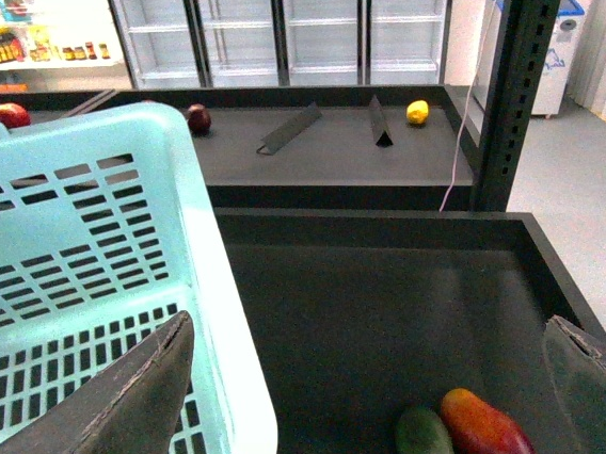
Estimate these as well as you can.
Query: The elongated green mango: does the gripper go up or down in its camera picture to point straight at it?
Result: down
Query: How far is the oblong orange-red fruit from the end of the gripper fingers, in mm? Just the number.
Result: 432
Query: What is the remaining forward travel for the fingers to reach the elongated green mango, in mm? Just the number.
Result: 193
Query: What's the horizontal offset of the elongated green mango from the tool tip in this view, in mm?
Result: right: 90
